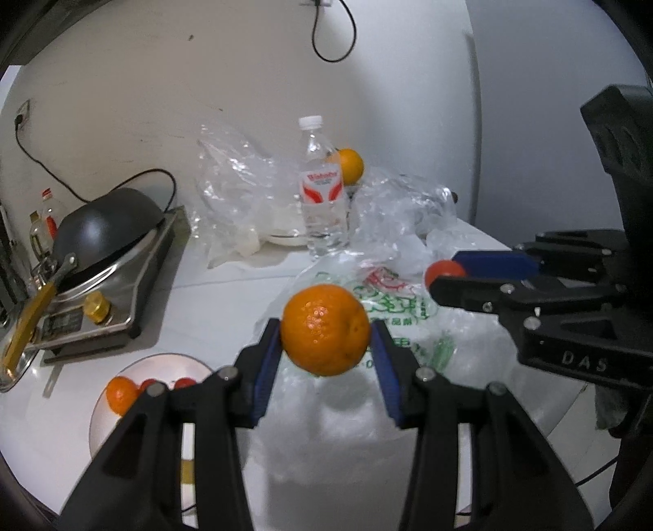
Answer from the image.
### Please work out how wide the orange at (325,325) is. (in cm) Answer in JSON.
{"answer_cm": 4.0}

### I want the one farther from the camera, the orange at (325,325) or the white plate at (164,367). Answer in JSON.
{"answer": "white plate"}

